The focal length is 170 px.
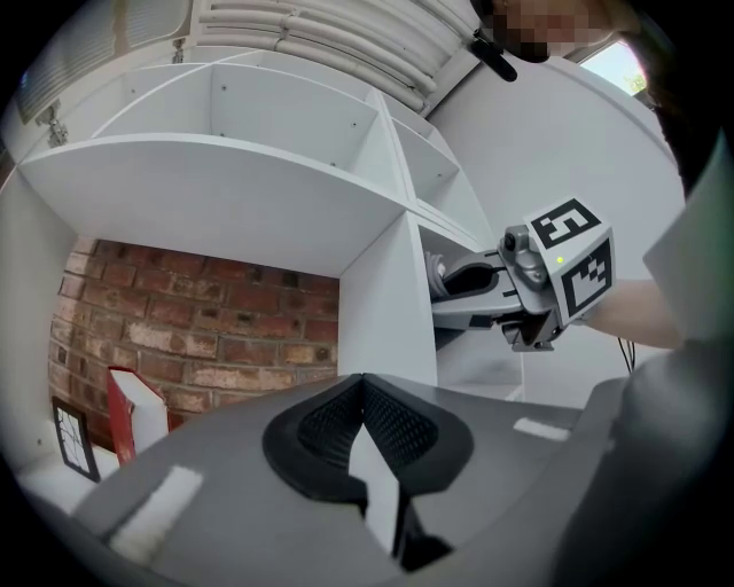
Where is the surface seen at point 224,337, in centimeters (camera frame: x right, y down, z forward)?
(-29.2, 9.9, 29.8)

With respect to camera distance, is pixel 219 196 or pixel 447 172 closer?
pixel 219 196

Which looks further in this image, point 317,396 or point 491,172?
point 491,172

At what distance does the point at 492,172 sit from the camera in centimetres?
60.7

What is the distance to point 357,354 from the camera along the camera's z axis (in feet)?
0.836

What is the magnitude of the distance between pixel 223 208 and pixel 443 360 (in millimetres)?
532

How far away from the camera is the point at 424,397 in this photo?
0.071 metres

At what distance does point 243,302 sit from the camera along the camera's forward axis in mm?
337

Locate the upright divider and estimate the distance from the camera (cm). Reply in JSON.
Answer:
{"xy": [383, 308], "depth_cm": 20.9}

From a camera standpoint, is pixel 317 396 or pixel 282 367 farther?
pixel 282 367

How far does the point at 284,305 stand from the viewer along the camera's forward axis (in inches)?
14.99

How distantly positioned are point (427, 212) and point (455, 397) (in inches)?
8.42

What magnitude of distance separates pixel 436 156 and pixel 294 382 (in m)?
0.683

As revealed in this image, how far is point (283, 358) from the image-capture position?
0.348 meters

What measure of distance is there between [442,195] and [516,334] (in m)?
0.490

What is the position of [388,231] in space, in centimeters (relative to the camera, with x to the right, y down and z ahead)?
(3.2, -7.9, 22.2)

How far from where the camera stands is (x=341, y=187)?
0.163 metres

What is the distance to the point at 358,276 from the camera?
28.9cm
